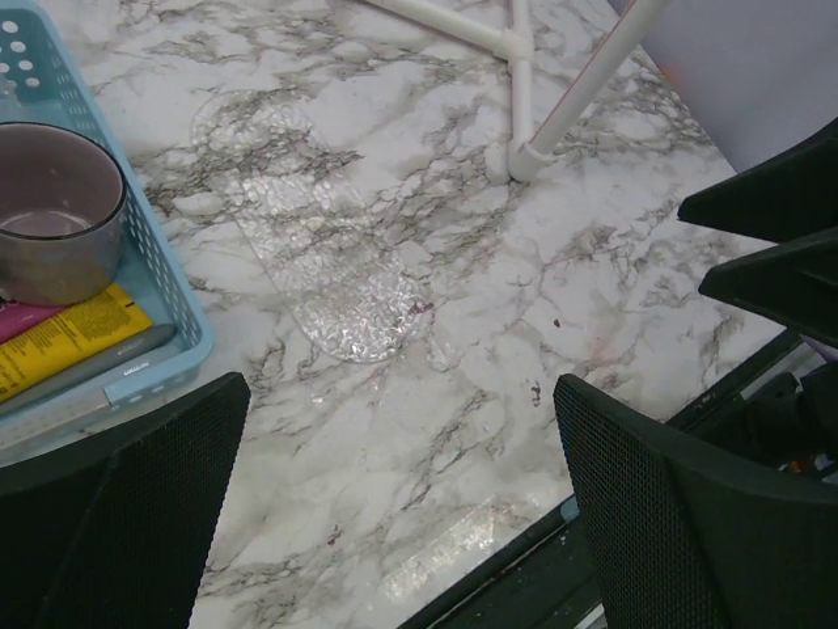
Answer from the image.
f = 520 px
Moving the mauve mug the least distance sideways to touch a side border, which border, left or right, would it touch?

left

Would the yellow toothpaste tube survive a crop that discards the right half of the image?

yes

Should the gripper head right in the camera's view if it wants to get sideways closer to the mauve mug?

no

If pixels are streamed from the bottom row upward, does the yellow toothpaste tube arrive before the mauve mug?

yes

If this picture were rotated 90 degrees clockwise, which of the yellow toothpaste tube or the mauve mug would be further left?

the yellow toothpaste tube

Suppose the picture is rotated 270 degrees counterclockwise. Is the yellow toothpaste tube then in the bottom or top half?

top

